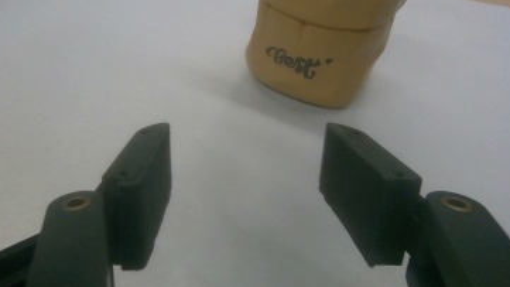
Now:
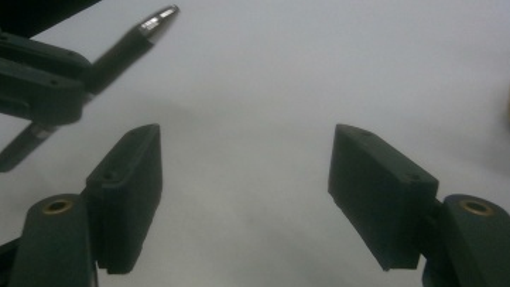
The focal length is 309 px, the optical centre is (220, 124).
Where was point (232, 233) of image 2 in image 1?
[30, 159]
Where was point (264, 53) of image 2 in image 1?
[99, 17]
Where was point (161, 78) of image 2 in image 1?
out of view
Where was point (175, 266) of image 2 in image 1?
out of view
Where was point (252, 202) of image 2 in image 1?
[53, 135]
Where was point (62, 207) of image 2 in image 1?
on the gripper
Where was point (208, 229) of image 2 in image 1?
[10, 158]
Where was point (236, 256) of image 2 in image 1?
[30, 175]
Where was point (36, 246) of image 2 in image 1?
on the gripper
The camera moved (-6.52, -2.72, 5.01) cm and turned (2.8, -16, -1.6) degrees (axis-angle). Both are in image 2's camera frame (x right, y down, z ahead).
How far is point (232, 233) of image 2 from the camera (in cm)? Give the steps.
Match in image 1: (30, 159)
Lens distortion: small
Without the rotation = (30, 159) rotated by (-2.8, 16, 1.6) degrees = (132, 166)
Shift in x = 132 - 232 = -100 px
Pixels from centre = 132 - 220 = -88 px
Depth = (focal length * move right - pixels from centre * move ahead) / shift = (309 * (-6.52) - (-88) * 5.01) / (-100) = (-2014.68 - (-440.88)) / (-100) = -1573.8 / (-100) = 15.7 cm
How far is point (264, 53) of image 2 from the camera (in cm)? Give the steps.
Match in image 1: (99, 17)
Lens distortion: small
Without the rotation = (99, 17) rotated by (-2.8, 16, 1.6) degrees = (194, 38)
Shift in x = 194 - 264 = -70 px
Pixels from centre = 194 - 220 = -26 px
Depth = (focal length * move right - pixels from centre * move ahead) / shift = (309 * (-6.52) - (-26) * 5.01) / (-70) = (-2014.68 - (-130.26)) / (-70) = -1884.42 / (-70) = 26.9 cm
